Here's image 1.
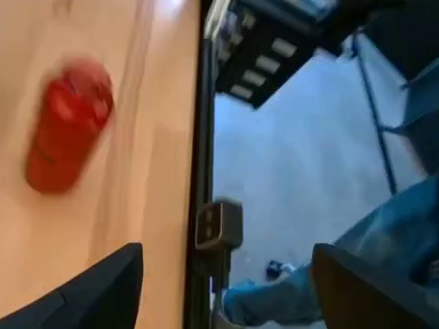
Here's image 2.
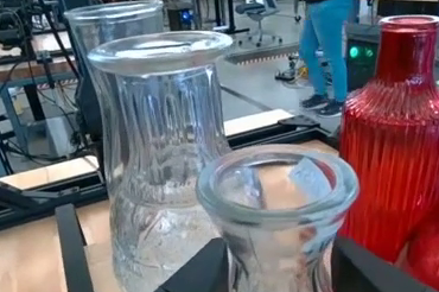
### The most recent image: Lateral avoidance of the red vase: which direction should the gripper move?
Left.

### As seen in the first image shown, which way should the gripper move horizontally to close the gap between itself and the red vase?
Left.

